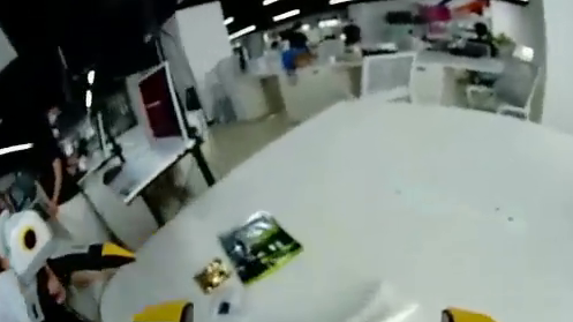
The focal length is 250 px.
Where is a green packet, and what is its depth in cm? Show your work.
Position in the image: (257, 246)
Endpoints: (230, 263), (284, 230)
Span in the image = sqrt((284 - 230)^2 + (263 - 230)^2) = 63 px
Physical span: about 11.5 cm
Distance from the camera = focal length * physical span / span in the image = 250 * 11.5 / 63 = 45.6 cm
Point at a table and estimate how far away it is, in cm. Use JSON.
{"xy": [443, 196], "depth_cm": 42.8}
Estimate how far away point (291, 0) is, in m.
3.605
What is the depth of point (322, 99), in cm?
267.2
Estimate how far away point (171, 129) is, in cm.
60.8
